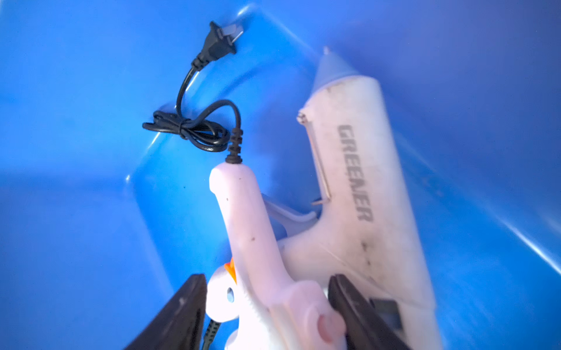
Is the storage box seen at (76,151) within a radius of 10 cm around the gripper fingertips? No.
